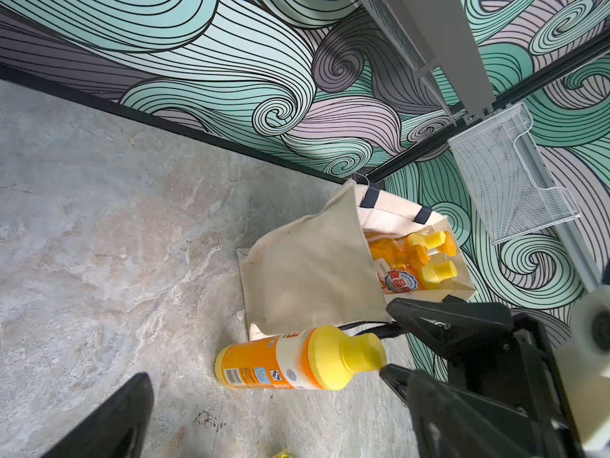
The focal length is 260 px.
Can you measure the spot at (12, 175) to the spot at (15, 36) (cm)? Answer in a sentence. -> A string stretched from the spot at (12, 175) to the spot at (15, 36) would measure 16.7 cm.
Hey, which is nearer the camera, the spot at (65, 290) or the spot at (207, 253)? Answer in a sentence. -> Out of the spot at (65, 290) and the spot at (207, 253), closest to the camera is the spot at (65, 290).
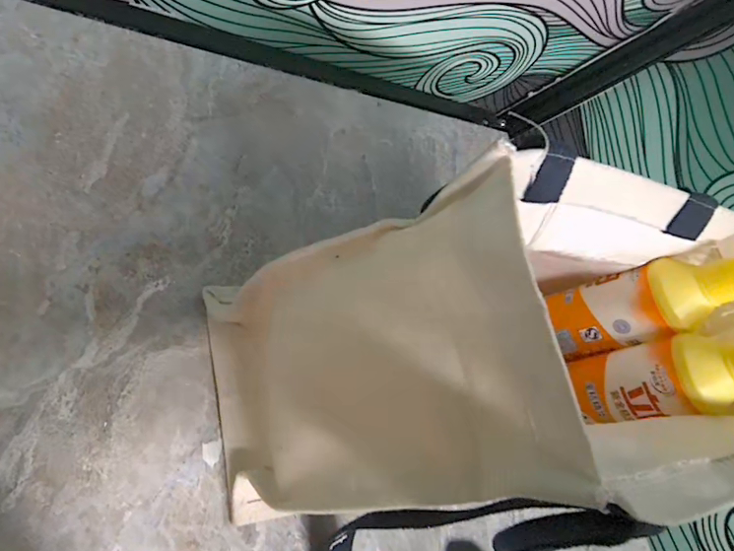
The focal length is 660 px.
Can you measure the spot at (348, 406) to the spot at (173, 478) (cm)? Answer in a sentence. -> A string stretched from the spot at (348, 406) to the spot at (173, 478) would measure 12.5 cm.
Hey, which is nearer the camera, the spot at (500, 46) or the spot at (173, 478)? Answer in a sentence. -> Out of the spot at (500, 46) and the spot at (173, 478), closest to the camera is the spot at (173, 478).
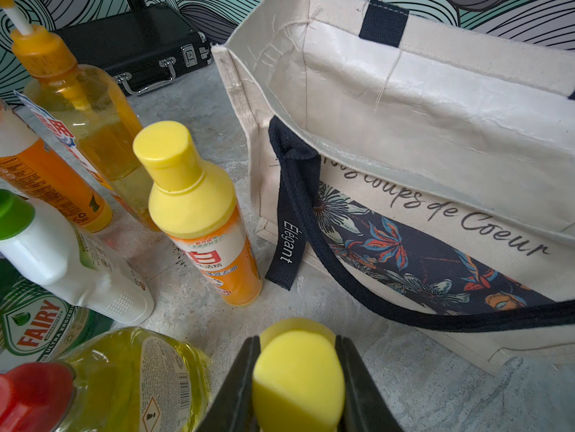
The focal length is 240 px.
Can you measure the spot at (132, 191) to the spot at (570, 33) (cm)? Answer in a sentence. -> A string stretched from the spot at (132, 191) to the spot at (570, 33) would measure 63.4 cm.
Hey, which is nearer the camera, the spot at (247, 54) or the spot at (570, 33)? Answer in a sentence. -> Out of the spot at (247, 54) and the spot at (570, 33), closest to the camera is the spot at (247, 54).
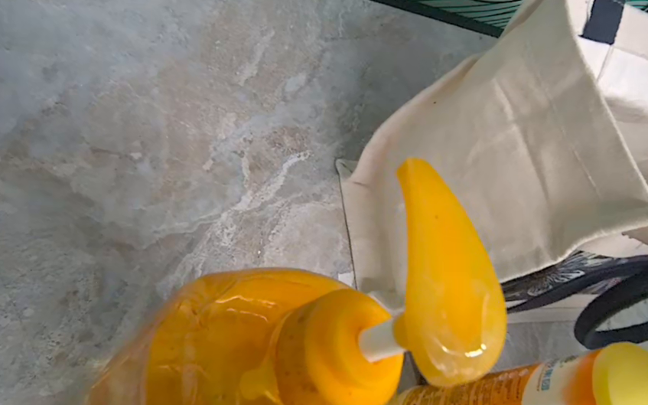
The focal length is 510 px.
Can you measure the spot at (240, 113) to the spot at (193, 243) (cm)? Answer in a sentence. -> A string stretched from the spot at (240, 113) to the spot at (193, 243) would measure 12.0 cm.
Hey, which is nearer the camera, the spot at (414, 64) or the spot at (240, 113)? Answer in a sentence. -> Out of the spot at (414, 64) and the spot at (240, 113), closest to the camera is the spot at (240, 113).
